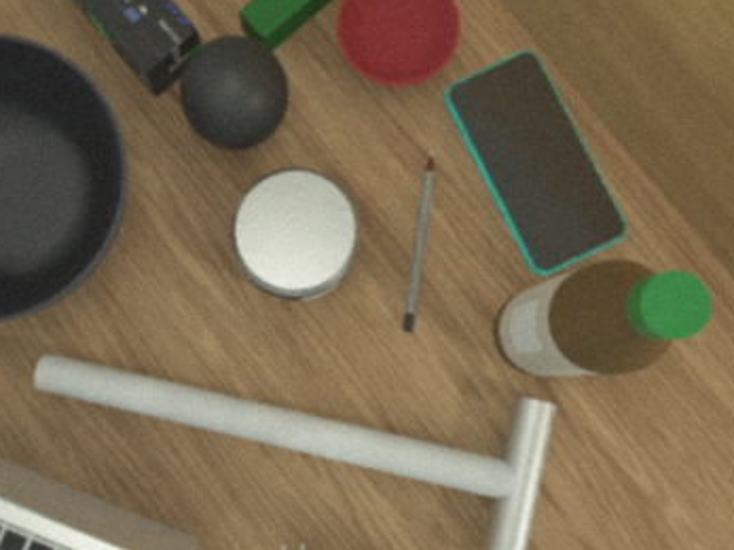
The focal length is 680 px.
The camera sees the block near (290, 1) at a depth of 19 inches.
Along the camera's viewing axis, the can near (295, 233) is 17 inches out.
In this image, the depth of pixel (216, 415) is roughly 17 inches.
In camera coordinates, pixel (618, 85) has a depth of 31 inches.
The scene depth at pixel (694, 491) is 19 inches.
